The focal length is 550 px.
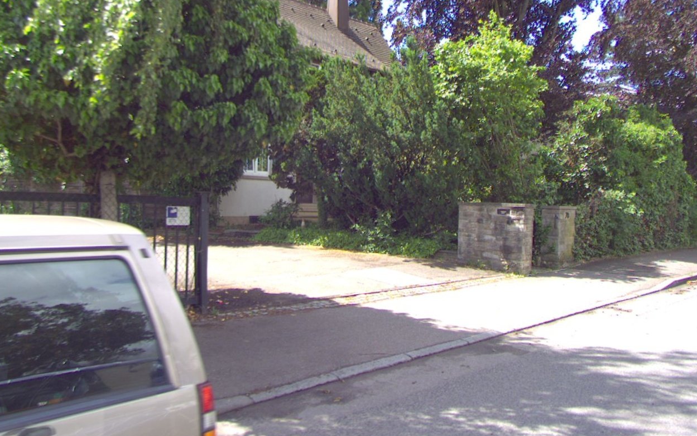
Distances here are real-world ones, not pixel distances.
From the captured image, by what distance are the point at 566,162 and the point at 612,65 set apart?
16.3m

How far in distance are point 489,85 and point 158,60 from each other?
940 cm

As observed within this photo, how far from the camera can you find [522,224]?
37.7ft

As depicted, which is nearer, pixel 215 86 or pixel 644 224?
pixel 215 86

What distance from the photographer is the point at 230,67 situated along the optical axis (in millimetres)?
5179

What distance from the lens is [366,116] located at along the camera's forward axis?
1201cm

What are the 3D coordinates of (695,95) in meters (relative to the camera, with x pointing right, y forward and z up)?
(12.99, 21.95, 4.45)

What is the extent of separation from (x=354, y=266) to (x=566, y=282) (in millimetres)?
3791

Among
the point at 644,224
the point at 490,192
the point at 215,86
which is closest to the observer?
the point at 215,86

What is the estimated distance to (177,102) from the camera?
4793mm

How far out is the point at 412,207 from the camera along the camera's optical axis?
45.1 feet

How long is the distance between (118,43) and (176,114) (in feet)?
4.60

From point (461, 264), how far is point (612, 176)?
571 centimetres

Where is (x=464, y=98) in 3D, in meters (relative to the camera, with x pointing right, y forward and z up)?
(2.55, 12.45, 2.55)

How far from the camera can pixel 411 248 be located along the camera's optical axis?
42.7 ft

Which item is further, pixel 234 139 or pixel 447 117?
pixel 447 117

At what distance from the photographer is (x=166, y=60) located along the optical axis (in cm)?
436

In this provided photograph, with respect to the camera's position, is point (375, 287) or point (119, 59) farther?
point (375, 287)

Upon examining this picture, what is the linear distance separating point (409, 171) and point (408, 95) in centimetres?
167

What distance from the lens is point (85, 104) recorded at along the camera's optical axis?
173 inches

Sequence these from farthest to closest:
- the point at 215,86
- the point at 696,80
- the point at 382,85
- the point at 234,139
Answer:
1. the point at 696,80
2. the point at 382,85
3. the point at 234,139
4. the point at 215,86

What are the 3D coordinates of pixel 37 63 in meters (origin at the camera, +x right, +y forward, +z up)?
(-2.56, 4.34, 1.22)

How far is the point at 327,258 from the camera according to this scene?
37.9ft
